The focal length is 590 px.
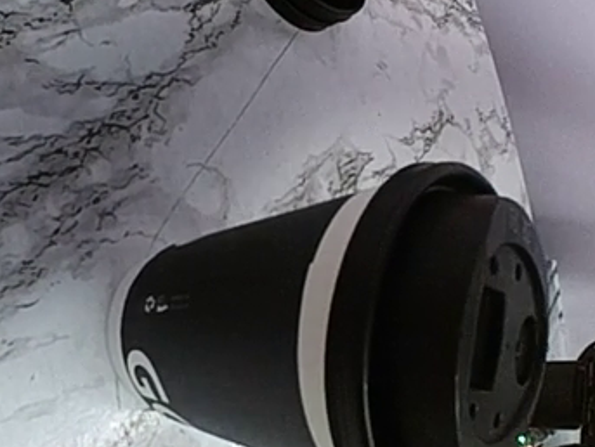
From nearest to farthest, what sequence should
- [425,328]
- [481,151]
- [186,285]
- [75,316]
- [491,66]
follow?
[425,328] → [186,285] → [75,316] → [481,151] → [491,66]

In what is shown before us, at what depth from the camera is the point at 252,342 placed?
132mm

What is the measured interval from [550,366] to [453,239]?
424mm

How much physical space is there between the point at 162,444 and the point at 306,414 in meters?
0.106

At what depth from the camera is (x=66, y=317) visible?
0.179 meters

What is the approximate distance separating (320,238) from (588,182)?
0.581m

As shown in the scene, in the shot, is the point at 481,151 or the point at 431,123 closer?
the point at 431,123

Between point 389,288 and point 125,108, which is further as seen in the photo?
point 125,108

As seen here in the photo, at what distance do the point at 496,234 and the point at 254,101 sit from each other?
6.54 inches

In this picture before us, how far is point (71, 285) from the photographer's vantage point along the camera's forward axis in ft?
0.599

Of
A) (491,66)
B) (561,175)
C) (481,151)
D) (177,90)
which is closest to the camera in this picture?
(177,90)

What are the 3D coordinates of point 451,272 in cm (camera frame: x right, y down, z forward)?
(3.0, 1.0, 11.2)

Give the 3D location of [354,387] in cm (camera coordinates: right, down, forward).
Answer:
(1.1, 3.2, 11.0)

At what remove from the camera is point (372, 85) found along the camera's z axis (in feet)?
1.157

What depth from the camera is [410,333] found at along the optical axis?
112mm

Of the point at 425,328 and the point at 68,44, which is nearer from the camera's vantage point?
the point at 425,328

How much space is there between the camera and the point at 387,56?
377 millimetres

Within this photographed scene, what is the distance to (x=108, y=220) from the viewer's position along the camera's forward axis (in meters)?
0.197

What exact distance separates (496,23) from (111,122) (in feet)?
1.756

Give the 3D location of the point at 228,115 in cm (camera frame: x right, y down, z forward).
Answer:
(-3.0, -4.7, 25.0)

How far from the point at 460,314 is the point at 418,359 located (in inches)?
0.46

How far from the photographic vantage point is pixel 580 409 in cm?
44.3

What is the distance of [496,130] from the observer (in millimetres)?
533
